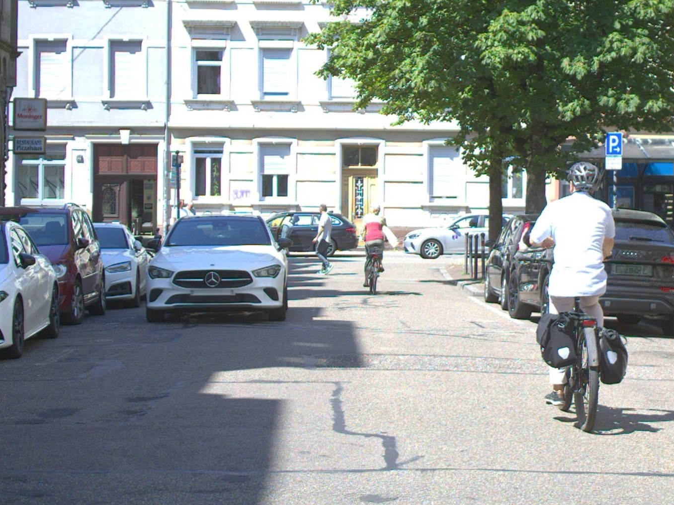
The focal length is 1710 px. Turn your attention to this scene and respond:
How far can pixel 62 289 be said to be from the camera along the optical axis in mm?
19598

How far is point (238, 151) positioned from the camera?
199ft

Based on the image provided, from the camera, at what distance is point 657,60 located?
103 feet

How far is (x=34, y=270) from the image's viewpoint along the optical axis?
17994mm

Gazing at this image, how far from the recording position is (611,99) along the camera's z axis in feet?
107

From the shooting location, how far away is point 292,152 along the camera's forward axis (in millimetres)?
60679

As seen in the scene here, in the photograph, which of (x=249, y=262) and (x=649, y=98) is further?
(x=649, y=98)

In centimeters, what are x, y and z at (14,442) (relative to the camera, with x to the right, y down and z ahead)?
(-208, 122, 1107)

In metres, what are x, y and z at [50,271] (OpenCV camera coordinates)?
(-3.13, 0.20, 18.76)

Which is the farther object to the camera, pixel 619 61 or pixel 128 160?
pixel 128 160

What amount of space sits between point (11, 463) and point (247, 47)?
51.0 meters

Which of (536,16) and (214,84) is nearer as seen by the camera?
(536,16)

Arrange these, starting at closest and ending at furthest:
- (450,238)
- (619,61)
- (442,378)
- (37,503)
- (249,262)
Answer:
(37,503)
(442,378)
(249,262)
(619,61)
(450,238)

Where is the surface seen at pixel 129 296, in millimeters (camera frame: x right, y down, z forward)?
(-3251, 689, 26946)

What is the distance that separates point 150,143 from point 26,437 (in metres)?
49.8

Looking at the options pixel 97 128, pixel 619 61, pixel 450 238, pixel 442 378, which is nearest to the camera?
pixel 442 378

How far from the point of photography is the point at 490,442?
1088cm

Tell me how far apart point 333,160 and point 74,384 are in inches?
1819

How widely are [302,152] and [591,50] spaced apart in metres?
29.8

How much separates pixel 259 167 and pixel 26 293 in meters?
43.3

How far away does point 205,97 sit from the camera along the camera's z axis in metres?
60.4

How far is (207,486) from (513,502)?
176cm

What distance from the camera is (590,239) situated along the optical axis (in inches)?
457
